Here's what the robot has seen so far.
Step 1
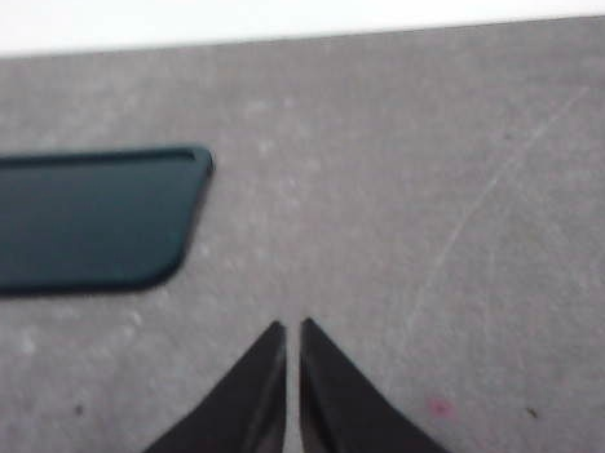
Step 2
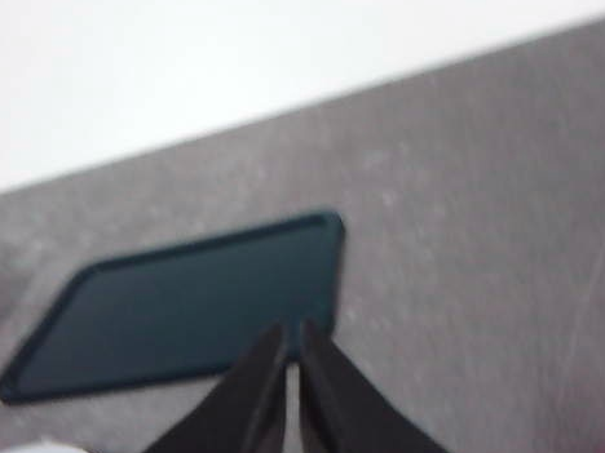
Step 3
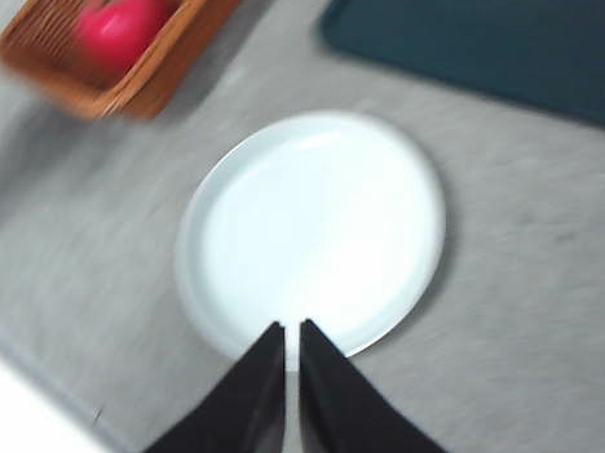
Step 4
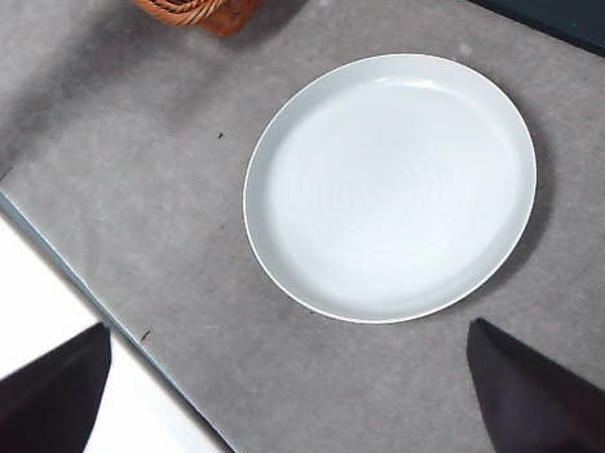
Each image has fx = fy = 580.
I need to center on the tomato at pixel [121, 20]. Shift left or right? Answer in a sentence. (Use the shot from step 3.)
Compared with the jaws, the tomato at pixel [121, 20] is off to the left.
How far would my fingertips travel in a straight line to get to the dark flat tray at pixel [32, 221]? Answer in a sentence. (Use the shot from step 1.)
The separation between the fingertips and the dark flat tray at pixel [32, 221] measures 31.9 cm.
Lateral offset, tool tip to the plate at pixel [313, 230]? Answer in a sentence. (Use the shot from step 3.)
The lateral shift required before the jaws line up with the plate at pixel [313, 230] is 1.6 cm to the right.
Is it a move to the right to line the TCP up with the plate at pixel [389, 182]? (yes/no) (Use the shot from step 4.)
Yes.
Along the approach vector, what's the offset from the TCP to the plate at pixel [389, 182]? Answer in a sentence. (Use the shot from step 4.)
In the gripper's forward direction, the gap from the tips to the plate at pixel [389, 182] measures 25.5 cm.
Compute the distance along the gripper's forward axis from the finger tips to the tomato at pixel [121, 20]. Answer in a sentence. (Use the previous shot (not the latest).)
Counting only the direction the gripper points, the tomato at pixel [121, 20] is ahead of the jaw tips by 41.6 cm.
